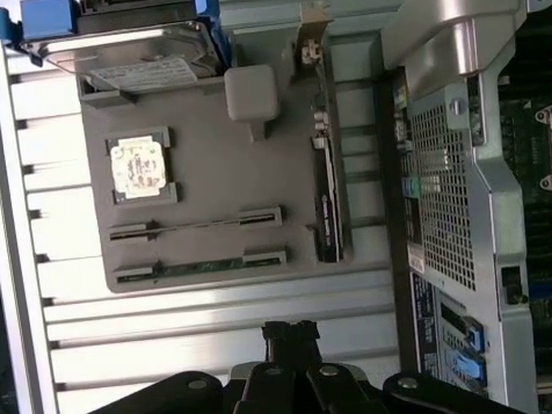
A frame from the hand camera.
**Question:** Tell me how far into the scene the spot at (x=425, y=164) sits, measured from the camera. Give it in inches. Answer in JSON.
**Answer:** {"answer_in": 12.7}

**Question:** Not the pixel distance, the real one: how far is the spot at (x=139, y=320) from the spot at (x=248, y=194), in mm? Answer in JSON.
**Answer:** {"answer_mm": 151}

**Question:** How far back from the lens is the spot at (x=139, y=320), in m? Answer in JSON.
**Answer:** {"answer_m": 0.406}

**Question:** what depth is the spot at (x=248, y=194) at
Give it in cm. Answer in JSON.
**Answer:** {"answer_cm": 38.9}

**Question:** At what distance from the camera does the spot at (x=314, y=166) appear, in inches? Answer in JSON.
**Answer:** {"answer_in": 12.7}

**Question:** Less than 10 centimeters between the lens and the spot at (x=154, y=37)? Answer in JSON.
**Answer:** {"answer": false}

